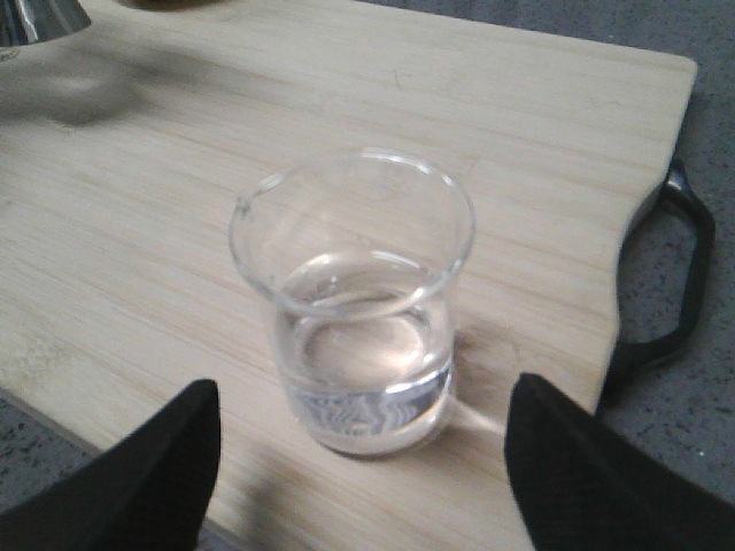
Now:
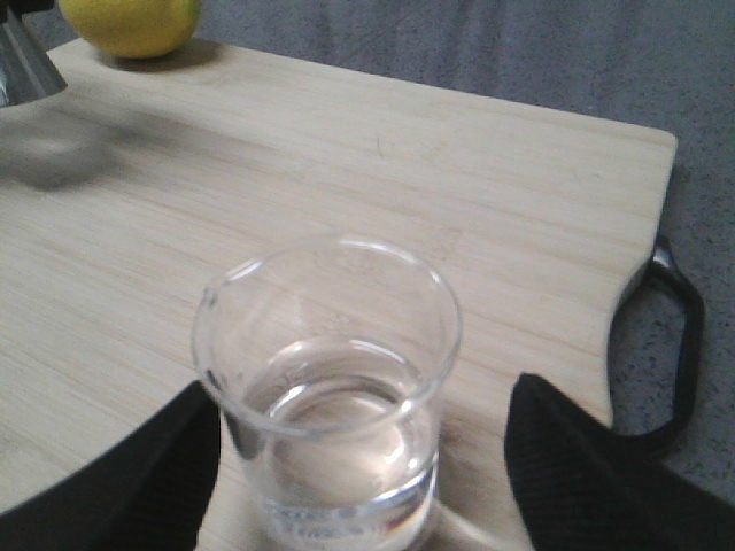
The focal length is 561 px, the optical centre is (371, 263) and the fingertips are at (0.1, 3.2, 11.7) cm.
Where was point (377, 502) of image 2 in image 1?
[396, 391]
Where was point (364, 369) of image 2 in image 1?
[383, 281]
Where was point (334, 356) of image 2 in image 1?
[357, 267]
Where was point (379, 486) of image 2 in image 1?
[397, 377]
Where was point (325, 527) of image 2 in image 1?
[351, 411]
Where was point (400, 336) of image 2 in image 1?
[416, 244]
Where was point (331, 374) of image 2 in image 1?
[354, 286]
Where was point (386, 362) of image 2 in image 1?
[404, 273]
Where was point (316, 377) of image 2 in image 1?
[341, 288]
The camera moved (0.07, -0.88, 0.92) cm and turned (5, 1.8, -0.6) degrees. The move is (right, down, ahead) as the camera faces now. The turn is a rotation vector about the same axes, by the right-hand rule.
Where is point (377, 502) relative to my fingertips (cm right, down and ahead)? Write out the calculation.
In image 1: (396, 391)
Lens distortion: small
With the camera's turn undone = (396, 391) rotated by (-5, -1.8, 0.6) degrees = (377, 444)
Shift in y = 444 - 502 = -58 px
Pixels from centre = 444 - 263 = 181 px
Depth = (focal length × move down - pixels from centre × move ahead) / shift = (561 × (-0.88) - 181 × 0.92) / (-58) = (-493.68 - 166.52) / (-58) = -660.2 / (-58) = 11.4 cm
Right of the camera = (x - centre x) × depth / focal length = (377 - 371) × 11.4 / 561 = 0.1 cm
Down from the camera = (y - centre y) × depth / focal length = (502 - 263) × 11.4 / 561 = 4.9 cm
From the fingertips = (right, down, depth) - fingertips = (0.1, 4.9, 11.4) - (0.1, 3.2, 11.7) = (0.0, 1.7, -0.3) cm
Would the fingertips close on that exact spot? maybe
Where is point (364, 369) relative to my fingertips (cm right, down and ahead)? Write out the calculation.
In image 1: (383, 281)
Lens distortion: small
With the camera's turn undone = (383, 281) rotated by (-5, -1.8, 0.6) degrees = (365, 330)
Shift in y = 330 - 369 = -39 px
Pixels from centre = 330 - 263 = 67 px
Depth = (focal length × move down - pixels from centre × move ahead) / shift = (561 × (-0.88) - 67 × 0.92) / (-39) = (-493.68 - 61.64) / (-39) = -555.32 / (-39) = 14.2 cm
Right of the camera = (x - centre x) × depth / focal length = (364 - 371) × 14.2 / 561 = -0.2 cm
Down from the camera = (y - centre y) × depth / focal length = (369 - 263) × 14.2 / 561 = 2.7 cm
From the fingertips = (right, down, depth) - fingertips = (-0.2, 2.7, 14.2) - (0.1, 3.2, 11.7) = (-0.3, -0.5, 2.5) cm
Would the fingertips close on that exact spot? no
